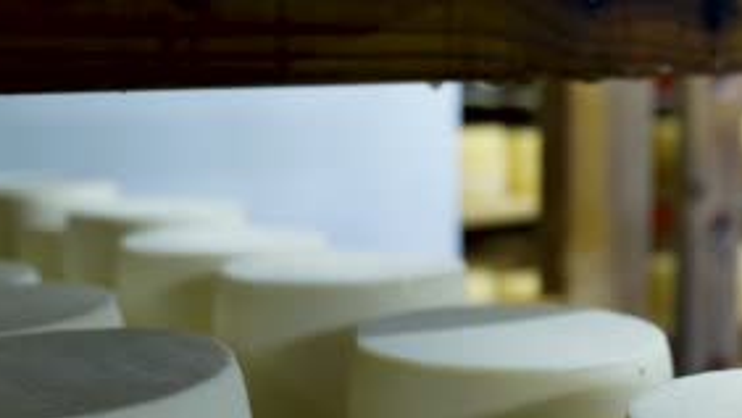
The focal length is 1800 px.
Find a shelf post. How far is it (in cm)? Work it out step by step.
Location: (709, 227)
Opposite edges: (709, 369), (711, 77)
Apparent size = sqrt((711 - 709)^2 + (369 - 77)^2) = 292 px
Actual size ≈ 38.5 cm
Depth = focal length * actual size / apparent size = 1800 * 38.5 / 292 = 237.3 cm
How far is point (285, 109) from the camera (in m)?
2.188
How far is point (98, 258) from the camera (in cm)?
153.2
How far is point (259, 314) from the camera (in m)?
1.188
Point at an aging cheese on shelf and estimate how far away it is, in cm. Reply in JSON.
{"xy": [511, 398], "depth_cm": 102.3}
